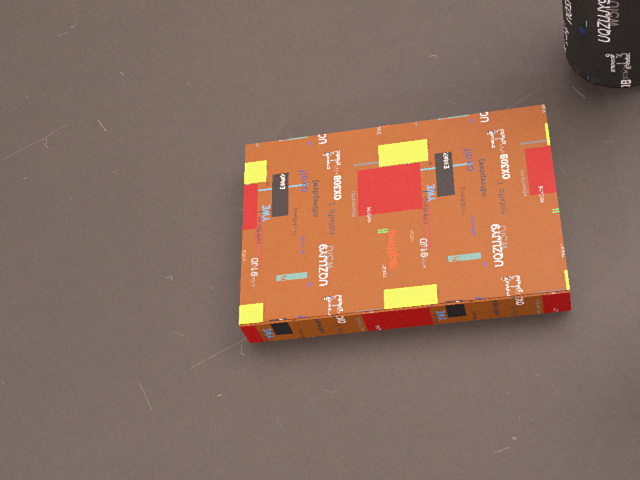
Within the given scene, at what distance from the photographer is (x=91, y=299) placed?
2.205ft

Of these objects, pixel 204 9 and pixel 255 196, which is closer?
pixel 255 196

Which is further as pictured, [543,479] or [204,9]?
[204,9]

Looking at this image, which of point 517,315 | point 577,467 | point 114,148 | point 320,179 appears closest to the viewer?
point 577,467

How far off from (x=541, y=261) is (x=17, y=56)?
0.408 metres

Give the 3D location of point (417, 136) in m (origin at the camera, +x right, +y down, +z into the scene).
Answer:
(0.057, -0.060, 0.654)

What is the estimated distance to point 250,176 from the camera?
0.665 metres

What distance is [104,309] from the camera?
0.667m

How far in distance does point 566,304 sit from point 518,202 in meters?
0.062

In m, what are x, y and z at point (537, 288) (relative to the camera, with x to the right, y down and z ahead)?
(0.113, 0.025, 0.587)

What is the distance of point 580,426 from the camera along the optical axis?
1.863 ft

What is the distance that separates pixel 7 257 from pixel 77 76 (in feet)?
0.467

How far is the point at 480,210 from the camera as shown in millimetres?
619

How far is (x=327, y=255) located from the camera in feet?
2.053

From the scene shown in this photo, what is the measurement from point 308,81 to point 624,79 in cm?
19.6

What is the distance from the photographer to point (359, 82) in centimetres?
71.2

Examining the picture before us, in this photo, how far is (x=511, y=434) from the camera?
0.573 meters

